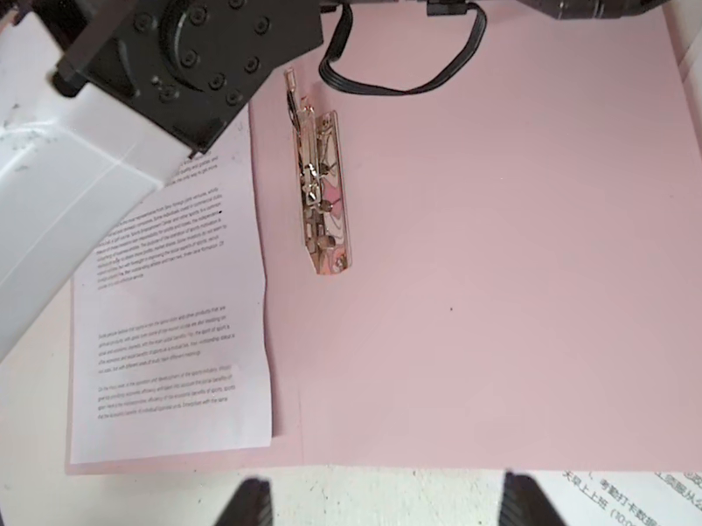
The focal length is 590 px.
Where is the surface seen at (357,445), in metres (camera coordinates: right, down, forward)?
(0.004, 0.098, 0.364)

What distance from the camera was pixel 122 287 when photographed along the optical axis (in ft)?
1.795

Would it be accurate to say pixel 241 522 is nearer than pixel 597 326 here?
Yes

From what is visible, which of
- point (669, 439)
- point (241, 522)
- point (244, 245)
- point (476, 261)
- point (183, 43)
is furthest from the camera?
point (244, 245)

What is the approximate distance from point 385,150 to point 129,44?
0.649 ft

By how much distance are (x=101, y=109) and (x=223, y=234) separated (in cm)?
26.9

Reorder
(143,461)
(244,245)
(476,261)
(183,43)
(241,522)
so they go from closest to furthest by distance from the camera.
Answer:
(241,522)
(183,43)
(476,261)
(244,245)
(143,461)

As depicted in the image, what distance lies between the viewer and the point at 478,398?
12.33 inches

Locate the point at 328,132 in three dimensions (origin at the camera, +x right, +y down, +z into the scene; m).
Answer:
(-0.015, -0.083, 0.387)

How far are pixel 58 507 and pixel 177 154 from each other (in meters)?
0.501

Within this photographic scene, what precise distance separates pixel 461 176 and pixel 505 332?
0.082m

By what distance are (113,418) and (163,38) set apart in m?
0.430

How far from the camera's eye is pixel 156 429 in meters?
0.500

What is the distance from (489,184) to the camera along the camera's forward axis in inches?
12.23

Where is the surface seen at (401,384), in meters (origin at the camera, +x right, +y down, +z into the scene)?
(0.029, 0.062, 0.346)

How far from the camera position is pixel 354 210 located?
372 mm

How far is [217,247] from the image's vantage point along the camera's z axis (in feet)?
1.509

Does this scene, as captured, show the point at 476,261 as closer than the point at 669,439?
No

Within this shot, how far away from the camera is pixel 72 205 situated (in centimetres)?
20.7

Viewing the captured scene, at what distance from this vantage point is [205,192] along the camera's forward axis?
0.474 m

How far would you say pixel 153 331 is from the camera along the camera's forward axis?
1.678 feet

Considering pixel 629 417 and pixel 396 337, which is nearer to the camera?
pixel 629 417

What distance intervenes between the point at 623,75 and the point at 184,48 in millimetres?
200
